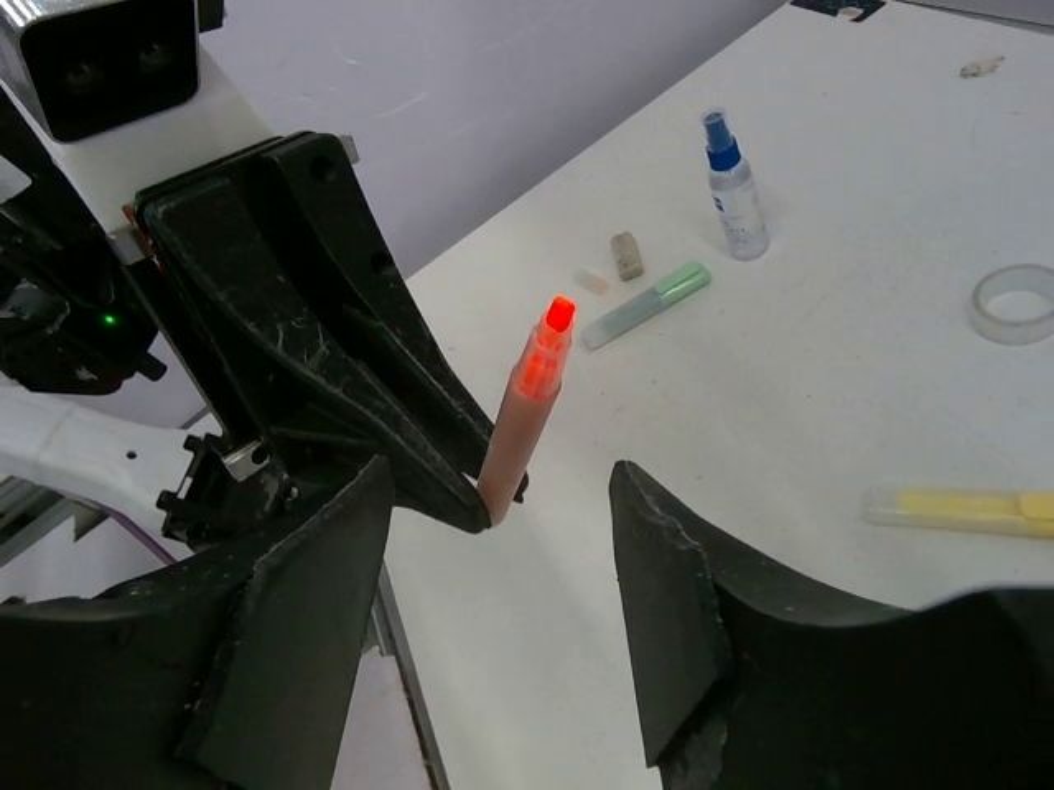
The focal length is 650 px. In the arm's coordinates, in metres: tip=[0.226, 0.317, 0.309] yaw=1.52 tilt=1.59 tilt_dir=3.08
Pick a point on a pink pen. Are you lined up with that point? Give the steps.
Pink pen: at (536, 379)
Spot straight below the gripper: (500, 476)
Error right in the picture ≈ 0.022 m
Error up in the picture ≈ -0.001 m
Picture right, in the arm's axes = (cos(yaw), sin(yaw)) = (cos(1.52), sin(1.52)) = (0.051, 0.999)
Picture up, in the arm's axes = (-sin(yaw), cos(yaw)) = (-0.999, 0.051)
Move = error right * picture right + error up * picture up = 0.022 * (0.051, 0.999) + (-0.001) * (-0.999, 0.051) = (0.002, 0.022) m
New position = tip + move = (0.226, 0.317) + (0.002, 0.022) = (0.228, 0.339) m
Length of the move = sqrt(0.002^2 + 0.022^2) = 0.022 m
Lined up (within 0.02 m)? 0.022 >= 0.02, so no
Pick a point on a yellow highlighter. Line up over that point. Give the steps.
Yellow highlighter: at (1023, 514)
Spot straight below the gripper: (500, 476)
Error right in the picture ≈ 0.168 m
Error up in the picture ≈ 0.091 m (measured parallel to the ground, though from here the point appears below the landing spot)
Picture right, in the arm's axes = (cos(yaw), sin(yaw)) = (cos(1.52), sin(1.52)) = (0.051, 0.999)
Picture up, in the arm's axes = (-sin(yaw), cos(yaw)) = (-0.999, 0.051)
Move = error right * picture right + error up * picture up = 0.168 * (0.051, 0.999) + 0.091 * (-0.999, 0.051) = (-0.082, 0.172) m
New position = tip + move = (0.226, 0.317) + (-0.082, 0.172) = (0.144, 0.489) m
Length of the move = sqrt((-0.082)^2 + 0.172^2) = 0.191 m
Lined up before moving (within 0.02 m)? 0.191 >= 0.02, so no
